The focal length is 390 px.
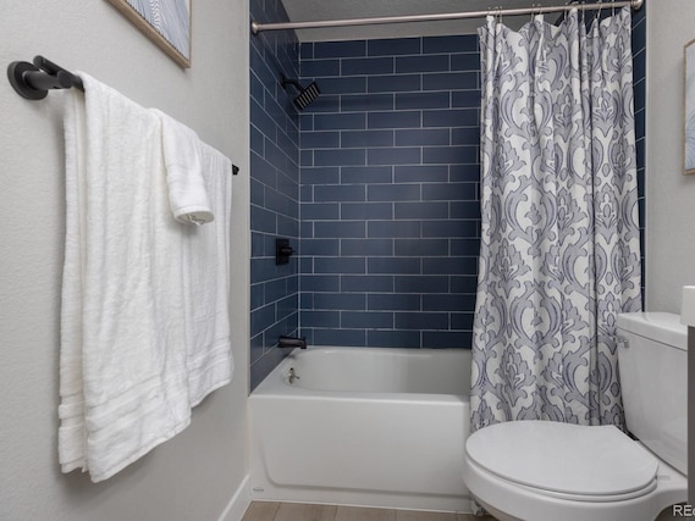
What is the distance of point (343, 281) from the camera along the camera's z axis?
8.08 feet

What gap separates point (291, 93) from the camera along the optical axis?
2.30 meters

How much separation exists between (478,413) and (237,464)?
3.29ft

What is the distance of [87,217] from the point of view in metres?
0.73

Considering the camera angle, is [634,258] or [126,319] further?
[634,258]

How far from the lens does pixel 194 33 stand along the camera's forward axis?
4.16 ft

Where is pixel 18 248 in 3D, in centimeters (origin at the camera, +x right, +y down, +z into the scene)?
(-56, -2, 68)

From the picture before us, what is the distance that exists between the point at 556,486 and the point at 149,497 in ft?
3.50

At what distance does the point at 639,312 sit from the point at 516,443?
706mm

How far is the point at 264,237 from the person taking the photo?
1.88m

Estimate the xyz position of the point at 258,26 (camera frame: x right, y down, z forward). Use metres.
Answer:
(-0.39, -1.03, 1.71)

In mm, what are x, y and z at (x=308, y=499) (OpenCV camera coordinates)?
(-171, 1058, 1725)

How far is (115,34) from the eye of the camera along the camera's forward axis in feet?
2.98

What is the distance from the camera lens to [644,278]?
153 cm

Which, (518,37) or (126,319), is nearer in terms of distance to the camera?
(126,319)

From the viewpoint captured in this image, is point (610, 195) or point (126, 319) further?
point (610, 195)

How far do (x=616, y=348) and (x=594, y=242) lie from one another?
0.42 metres

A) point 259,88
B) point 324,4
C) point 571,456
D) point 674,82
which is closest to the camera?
point 571,456

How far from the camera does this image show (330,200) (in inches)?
97.0

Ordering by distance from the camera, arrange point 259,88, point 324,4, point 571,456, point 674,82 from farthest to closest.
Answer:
1. point 324,4
2. point 259,88
3. point 674,82
4. point 571,456

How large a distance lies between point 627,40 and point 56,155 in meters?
1.93

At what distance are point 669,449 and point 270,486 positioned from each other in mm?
1508

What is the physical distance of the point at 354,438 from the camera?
5.38 feet
